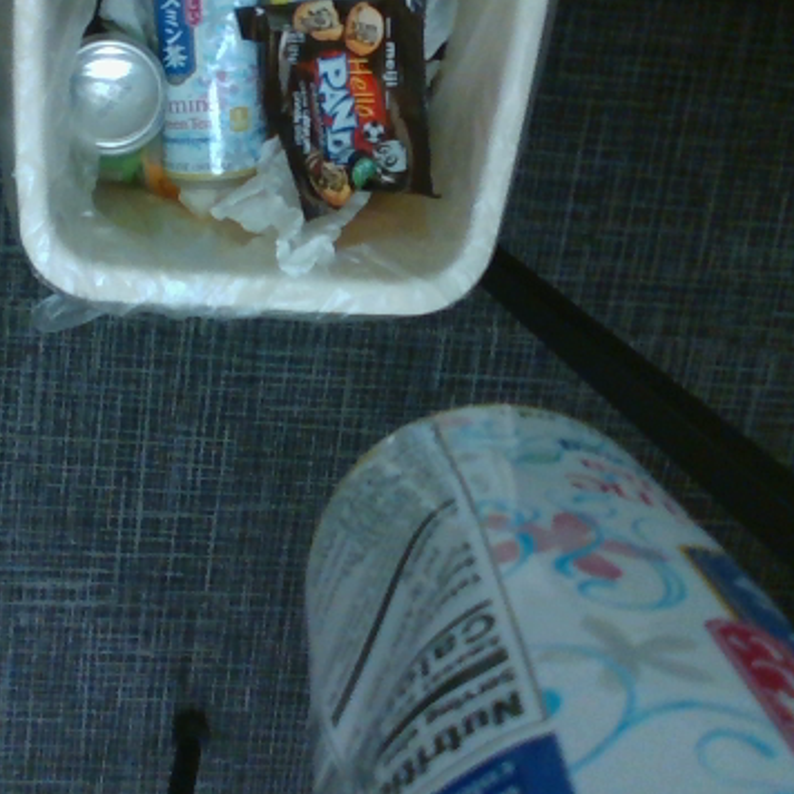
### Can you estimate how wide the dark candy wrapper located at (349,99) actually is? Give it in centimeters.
Approximately 8.1 cm.

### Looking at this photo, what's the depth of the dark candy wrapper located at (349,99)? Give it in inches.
Around 24.8 in.

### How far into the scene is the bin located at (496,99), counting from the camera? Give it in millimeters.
The camera is 591 mm from the bin located at (496,99).

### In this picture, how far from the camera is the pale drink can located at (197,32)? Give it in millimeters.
Depth: 618 mm.

